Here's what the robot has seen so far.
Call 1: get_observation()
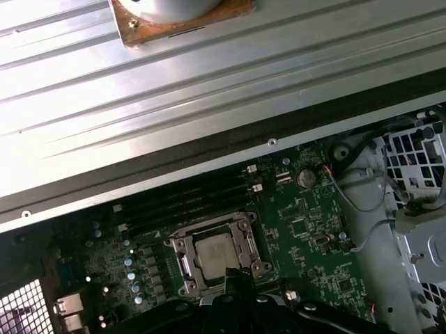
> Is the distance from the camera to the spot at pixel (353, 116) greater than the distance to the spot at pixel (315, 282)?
no
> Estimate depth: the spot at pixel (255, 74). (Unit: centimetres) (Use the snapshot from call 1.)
31.8
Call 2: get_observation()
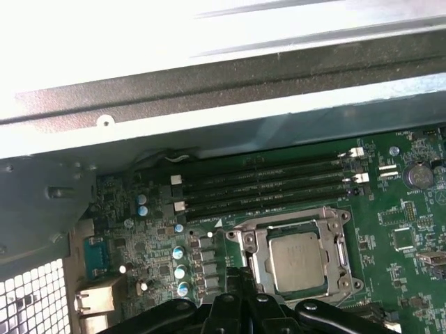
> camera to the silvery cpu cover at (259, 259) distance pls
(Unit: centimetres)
21.5
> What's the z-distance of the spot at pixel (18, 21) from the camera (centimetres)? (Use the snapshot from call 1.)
32.1
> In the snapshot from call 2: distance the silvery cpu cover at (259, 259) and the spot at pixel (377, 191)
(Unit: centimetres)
11.3
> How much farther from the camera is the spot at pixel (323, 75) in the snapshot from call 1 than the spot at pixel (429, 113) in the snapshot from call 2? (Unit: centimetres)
13.3
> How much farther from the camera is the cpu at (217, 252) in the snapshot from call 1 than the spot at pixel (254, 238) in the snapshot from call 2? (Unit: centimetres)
6.7
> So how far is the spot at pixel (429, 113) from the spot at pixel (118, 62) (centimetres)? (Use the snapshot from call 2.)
25.5
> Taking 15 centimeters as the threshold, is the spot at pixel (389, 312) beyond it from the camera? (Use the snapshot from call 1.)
yes
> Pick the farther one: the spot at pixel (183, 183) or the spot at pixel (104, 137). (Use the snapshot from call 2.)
spot at pixel (183, 183)
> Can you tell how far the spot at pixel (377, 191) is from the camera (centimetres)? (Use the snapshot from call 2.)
22.8
